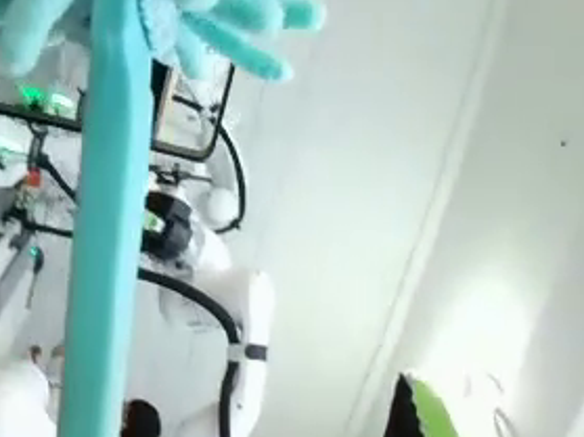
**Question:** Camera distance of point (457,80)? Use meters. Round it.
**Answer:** 3.79 m

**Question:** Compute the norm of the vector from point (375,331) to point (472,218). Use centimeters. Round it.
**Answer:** 101 cm

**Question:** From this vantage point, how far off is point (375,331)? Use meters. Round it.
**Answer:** 4.30 m

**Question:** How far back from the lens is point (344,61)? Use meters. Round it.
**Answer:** 3.68 m

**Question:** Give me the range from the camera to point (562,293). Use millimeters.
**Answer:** 2646 mm

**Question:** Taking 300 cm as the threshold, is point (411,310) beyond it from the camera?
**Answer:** yes

